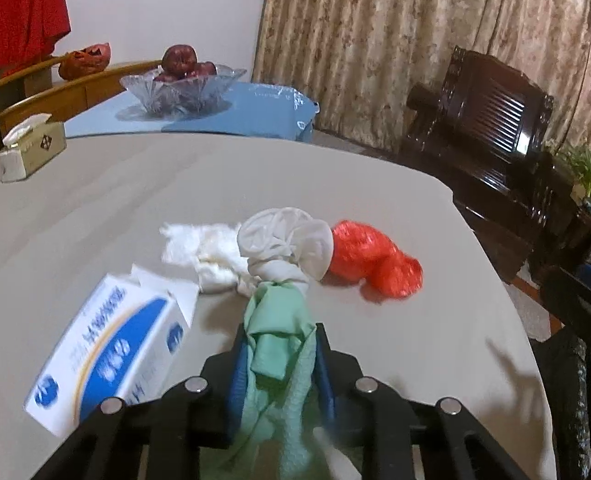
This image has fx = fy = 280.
**Check if the surface at (185,302) is closer to camera than the surface at (169,192).**
yes

**Depth reading at the surface at (136,105) (centimeters)?**
about 56.0 centimetres

**What's the spatial distance between the surface at (435,286) and the surface at (185,302) (centimeters)?**
about 20.6 centimetres

**How far does the camera sit from the surface at (291,67) (centimeters)?**
about 199.9 centimetres

**The surface at (110,211) farther than the surface at (63,284) by (centimeters)?**
about 7.5 centimetres

**What distance is the surface at (435,286) from the camera at (centimeters)?**
about 23.1 centimetres

